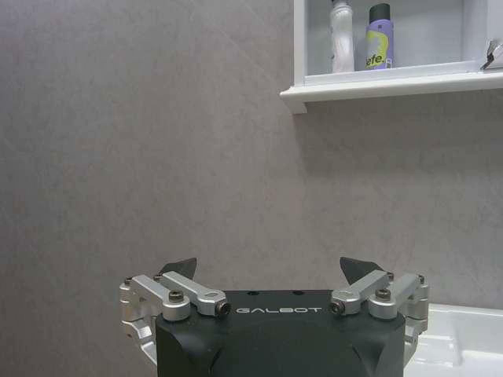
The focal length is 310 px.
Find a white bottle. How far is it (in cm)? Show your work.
Position in the image: (341, 15)
Edge pixels: (331, 36), (352, 35)
Size in the image = √((352 - 331)² + (36 - 35)²) = 21 px
Actual size ≈ 3.4 cm
Depth = focal length · actual size / size in the image = 310 · 3.4 / 21 = 50.2 cm
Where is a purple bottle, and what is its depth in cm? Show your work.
Position in the image: (380, 56)
Edge pixels: (366, 36), (393, 36)
Size in the image = 393 - 366 = 27 px
Actual size ≈ 4.3 cm
Depth = focal length · actual size / size in the image = 310 · 4.3 / 27 = 49.4 cm
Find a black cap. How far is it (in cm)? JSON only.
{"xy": [380, 12], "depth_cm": 51.2}
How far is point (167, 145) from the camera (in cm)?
70.5
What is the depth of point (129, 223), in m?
0.742
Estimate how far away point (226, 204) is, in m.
0.671
